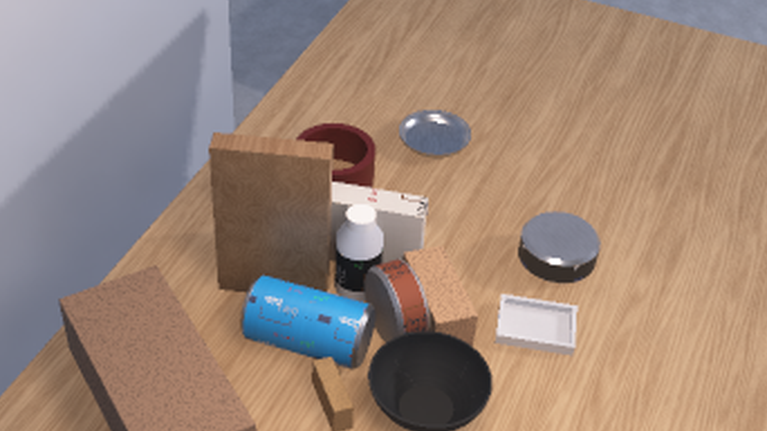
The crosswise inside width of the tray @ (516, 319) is 50 mm.
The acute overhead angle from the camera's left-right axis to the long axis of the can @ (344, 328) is 17°.
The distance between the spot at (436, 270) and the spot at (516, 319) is 99 mm.
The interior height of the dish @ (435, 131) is 12 mm.
